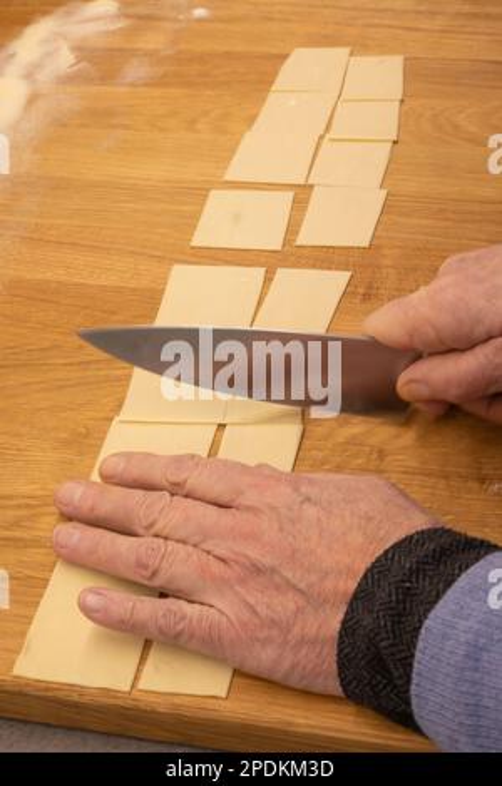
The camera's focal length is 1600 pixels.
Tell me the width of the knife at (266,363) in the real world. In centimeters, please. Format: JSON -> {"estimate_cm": 3.7}
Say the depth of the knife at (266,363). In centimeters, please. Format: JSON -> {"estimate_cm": 82.6}
